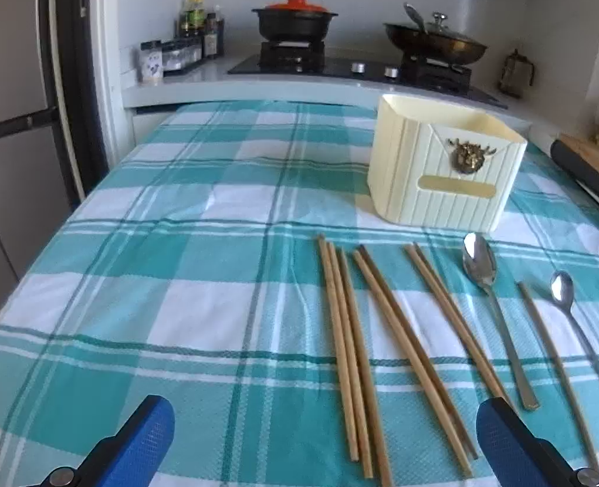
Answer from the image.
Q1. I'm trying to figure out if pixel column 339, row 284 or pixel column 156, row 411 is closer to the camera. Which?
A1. pixel column 156, row 411

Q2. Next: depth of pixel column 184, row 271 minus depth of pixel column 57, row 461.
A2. about 16 centimeters

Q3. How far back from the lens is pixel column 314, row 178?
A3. about 48 centimeters

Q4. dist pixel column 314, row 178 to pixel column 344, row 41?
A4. about 100 centimeters

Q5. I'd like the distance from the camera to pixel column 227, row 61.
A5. about 105 centimeters

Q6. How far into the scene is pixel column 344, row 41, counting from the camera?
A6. about 121 centimeters

